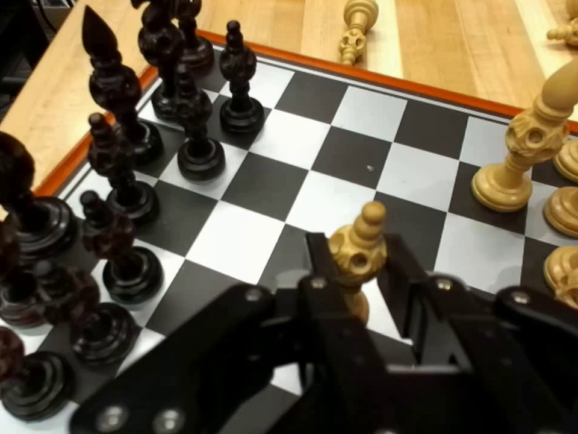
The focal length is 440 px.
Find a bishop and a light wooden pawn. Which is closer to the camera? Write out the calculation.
Bishop: pixel (520, 144), depth ≈ 20.5 cm
Light wooden pawn: pixel (358, 256), depth ≈ 15.6 cm
Compare the depths: 15.6 < 20.5
Closer: light wooden pawn
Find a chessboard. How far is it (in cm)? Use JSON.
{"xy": [264, 237], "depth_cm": 23.4}
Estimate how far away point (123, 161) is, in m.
0.203
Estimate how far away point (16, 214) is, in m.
0.208
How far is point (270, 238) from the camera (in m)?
0.233
